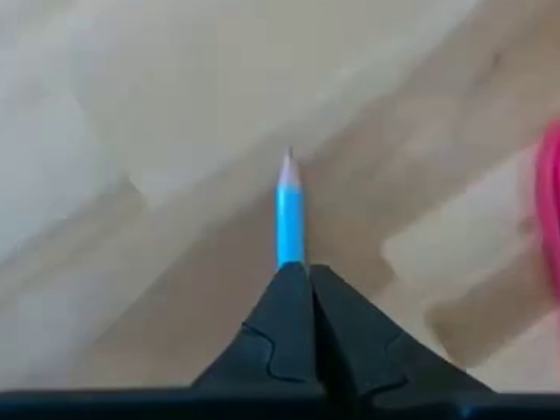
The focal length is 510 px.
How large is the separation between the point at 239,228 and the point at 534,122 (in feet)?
0.291

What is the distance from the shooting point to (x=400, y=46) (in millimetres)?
142

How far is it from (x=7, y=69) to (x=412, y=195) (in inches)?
4.64

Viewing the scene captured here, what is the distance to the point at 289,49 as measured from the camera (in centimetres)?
14.0

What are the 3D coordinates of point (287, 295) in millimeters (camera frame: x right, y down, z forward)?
(1, 15, 88)

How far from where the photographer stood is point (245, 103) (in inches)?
5.50

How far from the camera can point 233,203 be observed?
0.140 m

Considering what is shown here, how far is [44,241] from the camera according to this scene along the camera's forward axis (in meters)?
0.138

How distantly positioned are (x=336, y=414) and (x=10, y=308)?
10.2 cm

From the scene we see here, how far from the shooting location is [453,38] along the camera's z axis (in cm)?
14.2

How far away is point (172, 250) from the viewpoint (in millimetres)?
139

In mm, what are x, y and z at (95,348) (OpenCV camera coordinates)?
(-51, 38, 139)

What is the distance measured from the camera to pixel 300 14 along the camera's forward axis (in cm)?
14.0

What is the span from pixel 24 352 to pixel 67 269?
0.085 feet

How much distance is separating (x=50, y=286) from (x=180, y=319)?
0.121 ft

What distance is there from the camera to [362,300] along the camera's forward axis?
87 millimetres

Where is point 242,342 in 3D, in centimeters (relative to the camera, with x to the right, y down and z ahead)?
(-0.5, 1.8, 7.1)

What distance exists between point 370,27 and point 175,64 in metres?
0.055
